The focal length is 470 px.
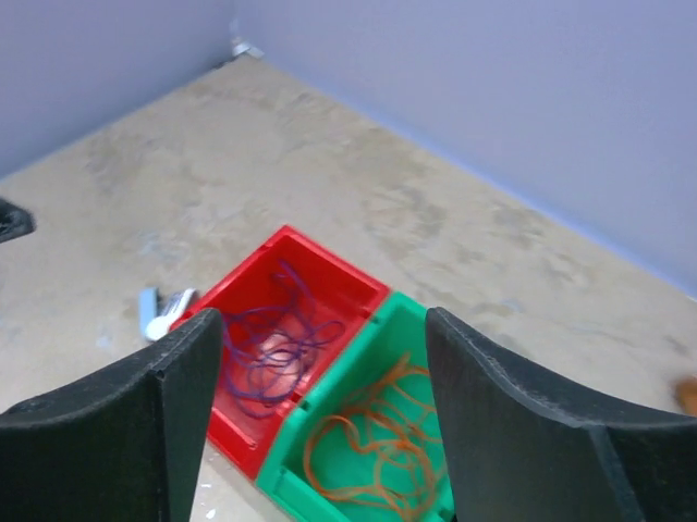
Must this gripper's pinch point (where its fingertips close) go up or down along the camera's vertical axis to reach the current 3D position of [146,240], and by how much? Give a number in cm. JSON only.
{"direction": "up", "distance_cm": 4.0}

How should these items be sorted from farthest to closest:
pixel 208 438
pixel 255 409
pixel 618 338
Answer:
pixel 618 338, pixel 255 409, pixel 208 438

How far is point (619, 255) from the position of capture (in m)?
0.54

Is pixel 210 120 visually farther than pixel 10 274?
Yes

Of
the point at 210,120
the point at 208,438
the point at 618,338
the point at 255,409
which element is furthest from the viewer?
the point at 210,120

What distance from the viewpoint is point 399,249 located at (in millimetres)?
528

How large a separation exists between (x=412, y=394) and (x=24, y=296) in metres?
0.40

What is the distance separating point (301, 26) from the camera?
0.67 meters

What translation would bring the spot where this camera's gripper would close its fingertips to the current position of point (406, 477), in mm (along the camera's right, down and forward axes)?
(54, 156, 226)

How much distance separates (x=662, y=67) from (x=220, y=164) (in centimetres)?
47.2

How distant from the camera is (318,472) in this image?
375 mm

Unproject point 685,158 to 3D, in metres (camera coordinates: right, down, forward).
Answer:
(0.308, -0.094, 0.444)

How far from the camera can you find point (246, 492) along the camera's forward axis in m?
0.37

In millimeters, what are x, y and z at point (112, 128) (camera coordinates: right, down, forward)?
(-324, -182, 635)

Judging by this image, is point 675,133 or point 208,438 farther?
point 675,133

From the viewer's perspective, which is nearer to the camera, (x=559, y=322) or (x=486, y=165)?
(x=559, y=322)

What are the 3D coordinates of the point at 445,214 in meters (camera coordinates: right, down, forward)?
(0.113, -0.054, 0.562)

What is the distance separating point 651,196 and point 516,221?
134mm

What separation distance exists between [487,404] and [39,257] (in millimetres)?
544

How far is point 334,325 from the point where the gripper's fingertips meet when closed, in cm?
31.5

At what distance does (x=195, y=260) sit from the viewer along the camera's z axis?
504 millimetres

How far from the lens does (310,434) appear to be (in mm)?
354

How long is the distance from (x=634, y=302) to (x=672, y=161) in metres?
0.14

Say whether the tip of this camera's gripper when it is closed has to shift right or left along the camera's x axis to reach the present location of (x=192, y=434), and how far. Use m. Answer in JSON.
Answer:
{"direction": "left", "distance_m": 0.030}

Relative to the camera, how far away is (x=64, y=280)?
0.48 metres

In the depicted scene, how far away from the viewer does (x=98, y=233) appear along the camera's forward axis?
0.52 metres

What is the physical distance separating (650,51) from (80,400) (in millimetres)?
498
